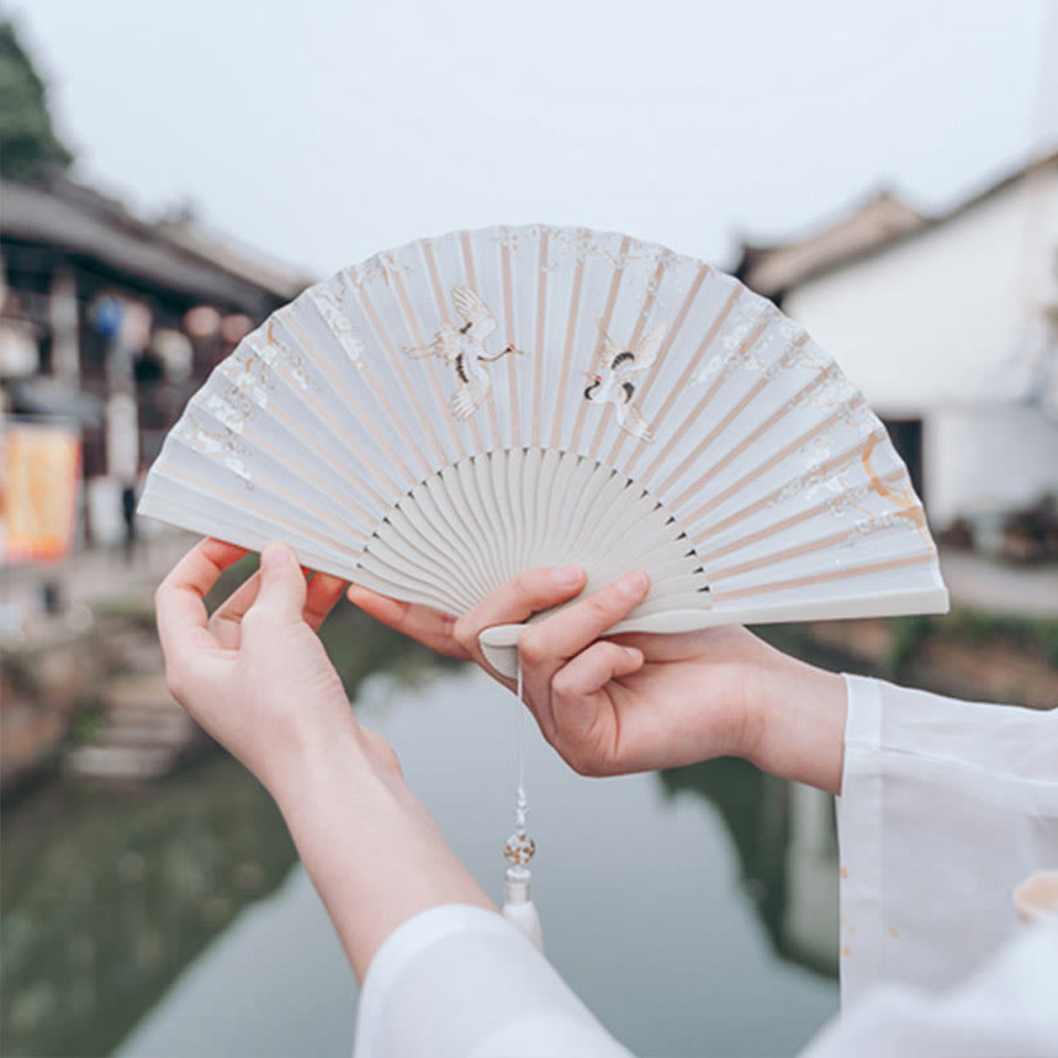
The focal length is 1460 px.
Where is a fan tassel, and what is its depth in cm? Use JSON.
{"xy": [521, 851], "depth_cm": 70.2}
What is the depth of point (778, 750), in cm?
72.3
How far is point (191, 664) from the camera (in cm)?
63.3
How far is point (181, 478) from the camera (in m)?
0.757
